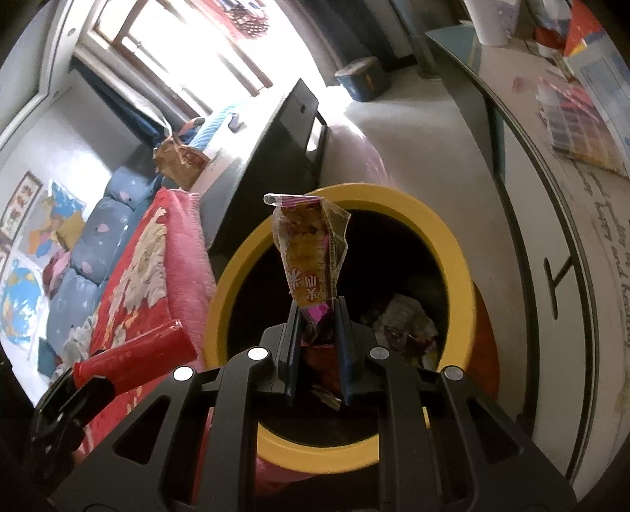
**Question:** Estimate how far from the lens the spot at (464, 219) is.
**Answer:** That's 66.9 cm.

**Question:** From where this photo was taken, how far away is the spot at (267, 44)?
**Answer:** Roughly 177.4 cm from the viewpoint.

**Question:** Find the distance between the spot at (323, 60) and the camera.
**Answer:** Close to 139.8 cm.

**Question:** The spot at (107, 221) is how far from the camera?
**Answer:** Close to 195.9 cm.

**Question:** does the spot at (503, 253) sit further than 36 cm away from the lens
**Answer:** Yes.

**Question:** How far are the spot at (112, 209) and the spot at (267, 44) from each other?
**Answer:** It comes to 246.9 cm.

